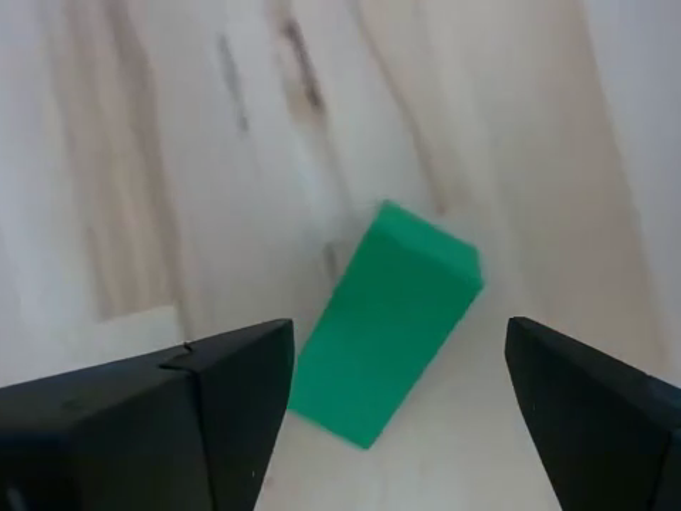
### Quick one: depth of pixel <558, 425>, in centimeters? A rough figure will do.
8 cm.

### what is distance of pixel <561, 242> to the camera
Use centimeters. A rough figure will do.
13 cm.

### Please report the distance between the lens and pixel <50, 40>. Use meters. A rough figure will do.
0.13 m.

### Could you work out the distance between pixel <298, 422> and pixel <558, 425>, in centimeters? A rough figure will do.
7 cm.

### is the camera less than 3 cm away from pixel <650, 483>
Nope.

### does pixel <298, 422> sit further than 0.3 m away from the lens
Nope.

